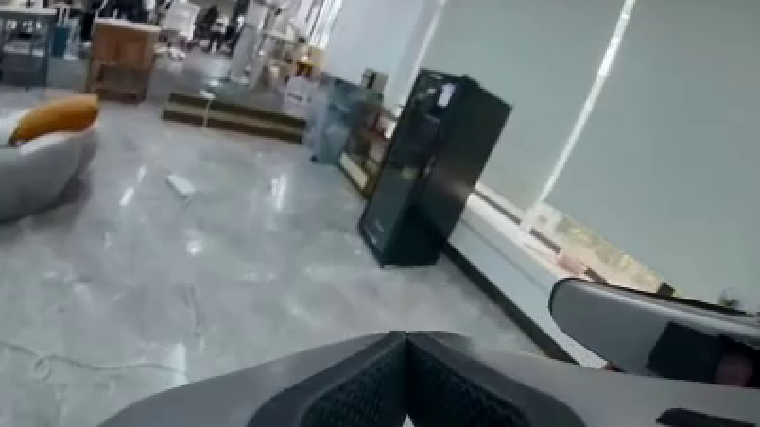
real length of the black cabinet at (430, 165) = 3 ft
